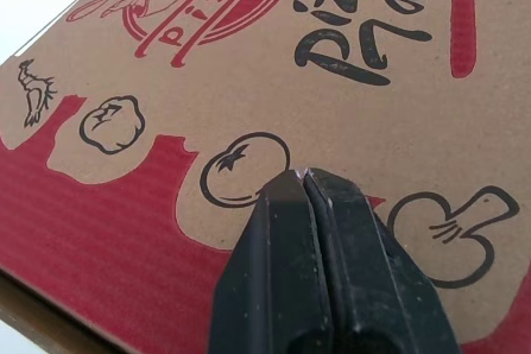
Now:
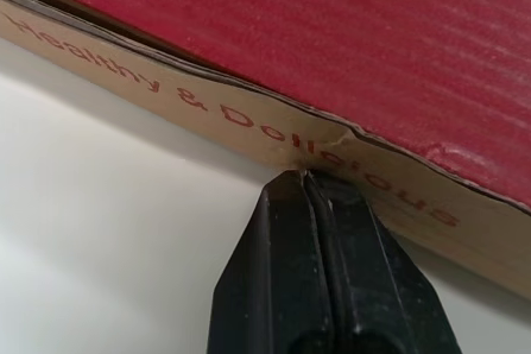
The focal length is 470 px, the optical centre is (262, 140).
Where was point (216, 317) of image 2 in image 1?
on the gripper
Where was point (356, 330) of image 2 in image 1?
on the gripper
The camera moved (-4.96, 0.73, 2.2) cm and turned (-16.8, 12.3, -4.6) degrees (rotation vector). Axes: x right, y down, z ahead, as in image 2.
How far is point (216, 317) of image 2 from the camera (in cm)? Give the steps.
In image 1: it moves with the camera, so can't triangulate
Depth: about 6.1 cm
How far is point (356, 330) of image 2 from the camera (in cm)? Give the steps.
In image 1: it moves with the camera, so can't triangulate
Depth: about 5.6 cm
